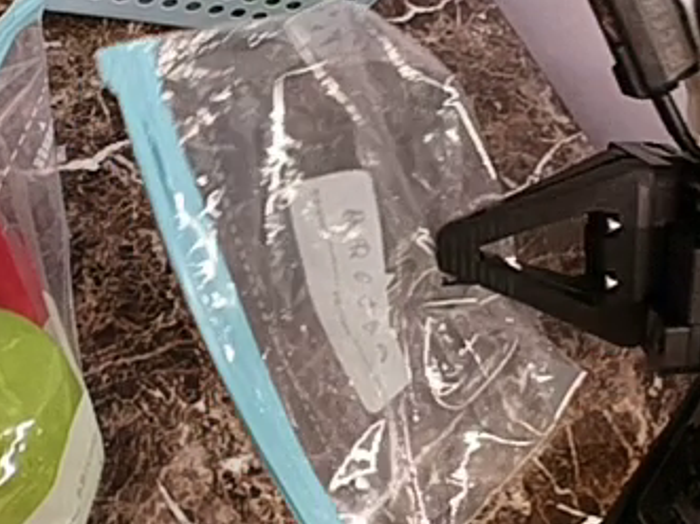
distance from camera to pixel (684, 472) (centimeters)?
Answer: 48.0 centimeters
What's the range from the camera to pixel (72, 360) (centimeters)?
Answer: 17.9 centimeters
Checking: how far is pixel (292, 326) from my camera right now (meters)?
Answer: 0.211 meters
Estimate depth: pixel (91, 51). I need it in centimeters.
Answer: 36.6 centimeters
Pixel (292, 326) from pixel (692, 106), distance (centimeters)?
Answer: 15.4 centimeters
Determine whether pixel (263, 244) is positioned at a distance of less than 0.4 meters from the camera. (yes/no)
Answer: Yes
